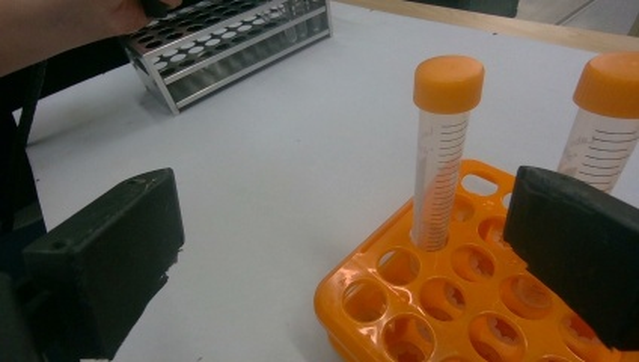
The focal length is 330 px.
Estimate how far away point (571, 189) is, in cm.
7.0
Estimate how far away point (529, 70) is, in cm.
32.8
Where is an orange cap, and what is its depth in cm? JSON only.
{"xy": [449, 76], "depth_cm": 9.9}
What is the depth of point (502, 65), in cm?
34.2
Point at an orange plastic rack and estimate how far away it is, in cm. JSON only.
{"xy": [451, 305], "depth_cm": 13.2}
